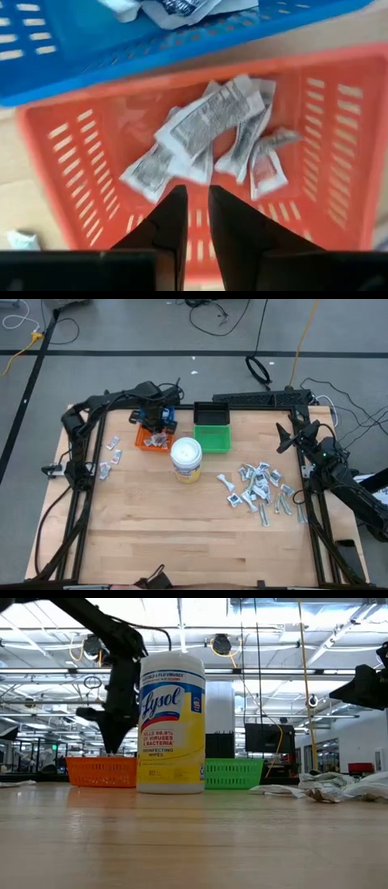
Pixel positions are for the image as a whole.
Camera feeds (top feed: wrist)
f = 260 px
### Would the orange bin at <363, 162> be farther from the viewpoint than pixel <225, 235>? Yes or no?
yes

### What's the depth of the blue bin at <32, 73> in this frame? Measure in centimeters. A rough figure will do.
12 centimeters

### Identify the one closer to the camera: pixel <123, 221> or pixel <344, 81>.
pixel <344, 81>

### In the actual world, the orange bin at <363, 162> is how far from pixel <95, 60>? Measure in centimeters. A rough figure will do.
14 centimeters

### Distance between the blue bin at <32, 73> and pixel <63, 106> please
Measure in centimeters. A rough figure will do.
2 centimeters

